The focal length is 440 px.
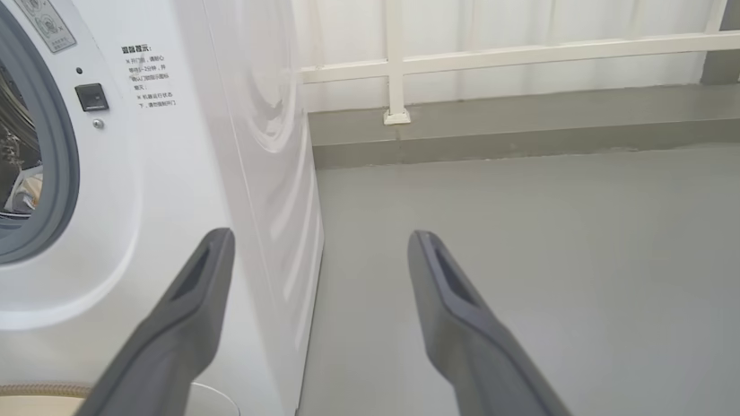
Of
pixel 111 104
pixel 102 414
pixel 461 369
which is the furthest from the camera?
pixel 111 104

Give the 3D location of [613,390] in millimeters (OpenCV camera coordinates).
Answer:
(316, 240, 620)

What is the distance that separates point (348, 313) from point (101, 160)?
0.499 m

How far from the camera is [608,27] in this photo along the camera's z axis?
1.205 meters

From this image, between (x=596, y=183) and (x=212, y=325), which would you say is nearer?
(x=212, y=325)

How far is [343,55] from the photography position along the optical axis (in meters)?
1.230

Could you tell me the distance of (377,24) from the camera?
118.8cm

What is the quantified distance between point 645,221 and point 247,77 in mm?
844

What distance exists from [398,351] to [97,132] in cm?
52.2

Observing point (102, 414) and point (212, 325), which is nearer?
point (102, 414)

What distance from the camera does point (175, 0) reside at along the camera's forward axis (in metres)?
0.279

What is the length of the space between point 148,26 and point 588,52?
3.902 feet

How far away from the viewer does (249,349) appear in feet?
1.479

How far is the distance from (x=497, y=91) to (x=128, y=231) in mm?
1190

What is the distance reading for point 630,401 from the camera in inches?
23.89

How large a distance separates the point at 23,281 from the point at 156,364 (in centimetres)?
50.5

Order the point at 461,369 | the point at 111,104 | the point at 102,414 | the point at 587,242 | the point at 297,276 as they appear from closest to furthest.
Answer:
the point at 102,414, the point at 461,369, the point at 111,104, the point at 297,276, the point at 587,242

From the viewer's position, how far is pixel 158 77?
11.84 inches

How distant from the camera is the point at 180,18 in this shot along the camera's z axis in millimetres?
287

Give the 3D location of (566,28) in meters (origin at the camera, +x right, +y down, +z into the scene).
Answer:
(0.498, -0.464, 1.206)

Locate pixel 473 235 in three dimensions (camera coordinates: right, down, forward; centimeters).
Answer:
(20.2, 5.5, 92.9)

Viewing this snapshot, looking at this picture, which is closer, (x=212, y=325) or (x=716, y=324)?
(x=212, y=325)

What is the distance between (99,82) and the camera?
1.049 ft
